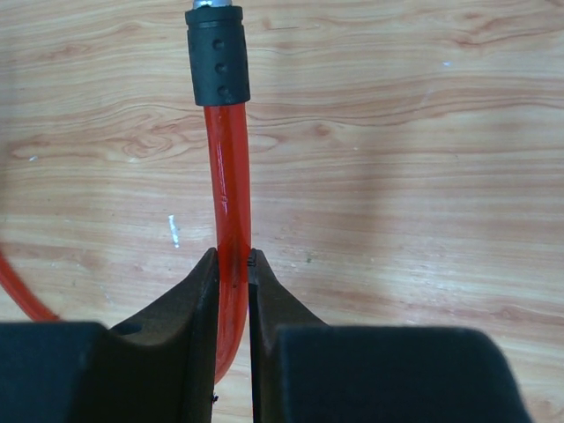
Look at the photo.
Query: what is distance of point x=480, y=70 to the camera
(Unit: centimeters) Round it. Just the number.
Result: 23
Query: Can you measure point x=233, y=129 to point x=256, y=154 (centimeters)? Round it. Just the number.
Result: 15
Query: am i right that point x=434, y=263 is further from camera than point x=233, y=129
Write 1 for yes and 0 for no.
Result: 1
Query: How far apart, point to point, are point x=480, y=70 and point x=220, y=261 (centimeters)? Round it. Just the number.
Result: 19
